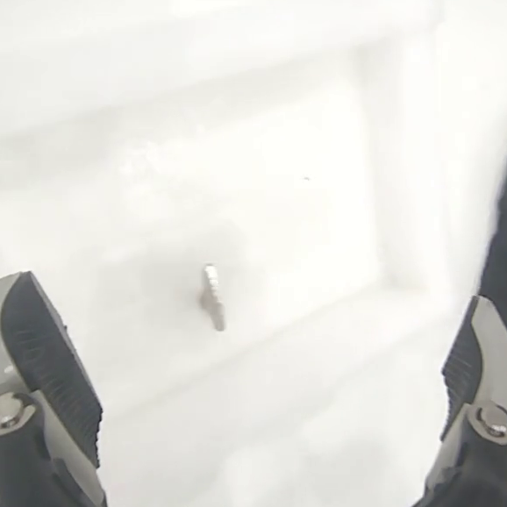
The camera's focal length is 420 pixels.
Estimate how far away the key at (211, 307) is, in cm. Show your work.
True size ~ 3.0 cm
Edge pixels: (203, 266), (216, 330)
Size in the image = sqrt((216 - 203)**2 + (330 - 266)**2) = 65 px
Distance from the camera = focal length * true size / size in the image = 420 * 3.0 / 65 = 19.4 cm
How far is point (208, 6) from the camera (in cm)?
16.1
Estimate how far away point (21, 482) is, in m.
0.072
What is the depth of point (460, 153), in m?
0.261
